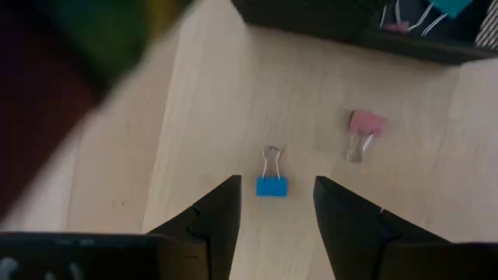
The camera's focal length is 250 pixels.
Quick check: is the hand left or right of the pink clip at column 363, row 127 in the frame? Left
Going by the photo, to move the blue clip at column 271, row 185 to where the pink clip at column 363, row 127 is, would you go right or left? Right
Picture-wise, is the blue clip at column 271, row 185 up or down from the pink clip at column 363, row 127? Down
